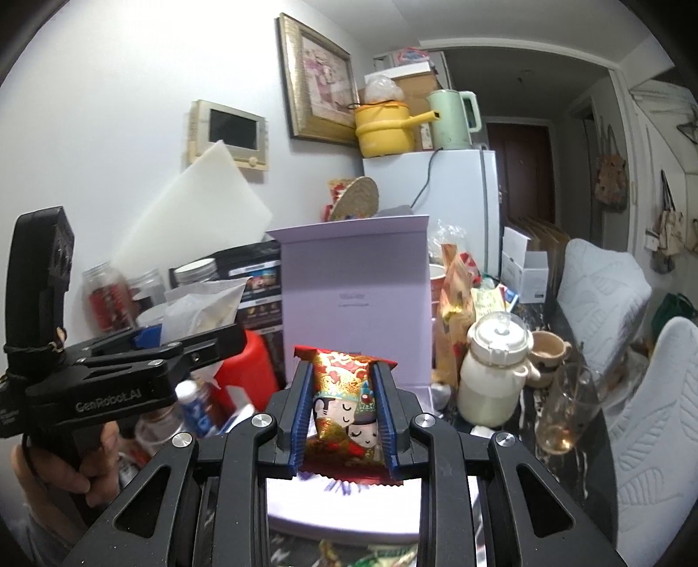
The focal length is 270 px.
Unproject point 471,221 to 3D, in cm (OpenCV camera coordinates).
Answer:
(46.1, -27.6, 86.4)

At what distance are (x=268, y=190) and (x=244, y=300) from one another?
387 millimetres

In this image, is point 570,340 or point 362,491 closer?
point 362,491

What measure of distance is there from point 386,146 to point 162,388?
100.3 centimetres

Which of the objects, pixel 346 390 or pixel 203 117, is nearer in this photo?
pixel 346 390

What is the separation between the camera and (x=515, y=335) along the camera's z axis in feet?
0.927

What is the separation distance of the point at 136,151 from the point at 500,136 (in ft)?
12.718

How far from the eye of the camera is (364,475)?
8.8 cm

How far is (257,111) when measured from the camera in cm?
56.8

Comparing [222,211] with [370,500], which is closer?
[370,500]

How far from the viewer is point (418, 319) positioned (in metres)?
0.365

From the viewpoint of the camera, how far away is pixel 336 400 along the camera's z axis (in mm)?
100

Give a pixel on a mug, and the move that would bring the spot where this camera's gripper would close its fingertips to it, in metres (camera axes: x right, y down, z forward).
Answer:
[550,349], offset (0.369, 0.055, 0.241)

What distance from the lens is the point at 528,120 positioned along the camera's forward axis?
2296 millimetres

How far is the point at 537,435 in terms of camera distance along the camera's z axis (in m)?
0.277

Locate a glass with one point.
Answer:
(567, 410)

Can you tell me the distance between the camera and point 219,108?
44.2 centimetres

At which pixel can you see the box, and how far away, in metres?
(354, 279), 0.385 metres

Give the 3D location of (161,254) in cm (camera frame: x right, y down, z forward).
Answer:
(-32.4, -7.7, 39.6)

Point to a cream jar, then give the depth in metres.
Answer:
(497, 370), 0.284 metres

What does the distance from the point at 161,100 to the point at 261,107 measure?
0.307 m
